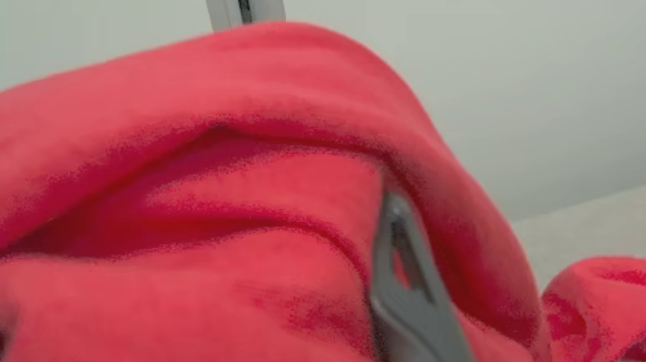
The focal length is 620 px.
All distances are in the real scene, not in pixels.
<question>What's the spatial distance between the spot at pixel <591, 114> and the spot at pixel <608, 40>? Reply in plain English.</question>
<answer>About 103 millimeters.</answer>
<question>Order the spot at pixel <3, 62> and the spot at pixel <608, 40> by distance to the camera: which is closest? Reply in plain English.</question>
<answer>Closer: the spot at pixel <3, 62></answer>
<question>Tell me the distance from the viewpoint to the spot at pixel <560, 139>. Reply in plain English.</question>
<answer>It's 815 millimeters away.</answer>
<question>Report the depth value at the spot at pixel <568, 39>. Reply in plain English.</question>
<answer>That's 746 millimeters.</answer>
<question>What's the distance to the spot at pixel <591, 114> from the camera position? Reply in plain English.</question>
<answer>The camera is 810 millimeters from the spot at pixel <591, 114>.</answer>
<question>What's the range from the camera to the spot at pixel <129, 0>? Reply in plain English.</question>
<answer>599 millimeters or so.</answer>
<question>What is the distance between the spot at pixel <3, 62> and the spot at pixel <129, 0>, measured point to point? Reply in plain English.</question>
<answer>~130 millimeters</answer>
